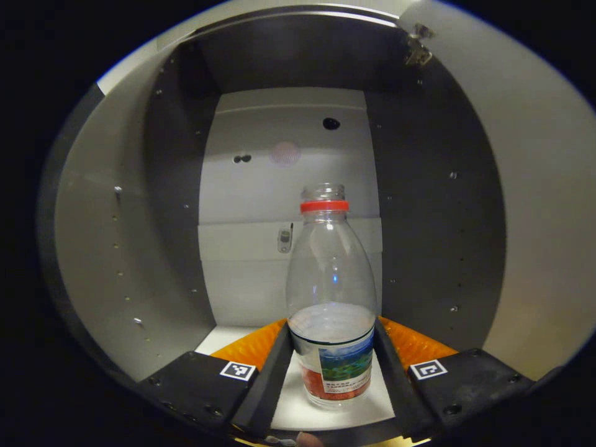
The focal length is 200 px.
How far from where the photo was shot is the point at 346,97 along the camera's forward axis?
0.366 meters

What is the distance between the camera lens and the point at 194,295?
0.297 meters

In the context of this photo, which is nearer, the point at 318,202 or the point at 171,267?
the point at 318,202

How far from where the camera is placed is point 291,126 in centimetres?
35.5

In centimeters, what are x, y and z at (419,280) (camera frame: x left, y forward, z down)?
(-15.0, 20.4, 8.3)

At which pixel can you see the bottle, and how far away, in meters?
(332, 297), 0.102 meters

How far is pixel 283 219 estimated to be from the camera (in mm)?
338

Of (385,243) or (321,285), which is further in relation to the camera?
(385,243)

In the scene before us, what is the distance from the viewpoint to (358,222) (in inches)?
13.26

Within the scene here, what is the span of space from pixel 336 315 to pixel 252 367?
0.058m

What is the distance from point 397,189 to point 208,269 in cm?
35.7

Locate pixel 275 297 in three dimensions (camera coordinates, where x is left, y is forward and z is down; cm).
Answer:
(4.3, 32.9, 14.8)

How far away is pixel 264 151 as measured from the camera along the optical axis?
34.8cm

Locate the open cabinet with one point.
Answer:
(121, 249)

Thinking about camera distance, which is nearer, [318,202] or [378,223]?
[318,202]

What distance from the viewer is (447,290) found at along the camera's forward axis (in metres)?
0.149

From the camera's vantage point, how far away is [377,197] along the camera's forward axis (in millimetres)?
345

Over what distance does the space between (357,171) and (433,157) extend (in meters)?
0.185

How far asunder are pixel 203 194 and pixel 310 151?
220 mm
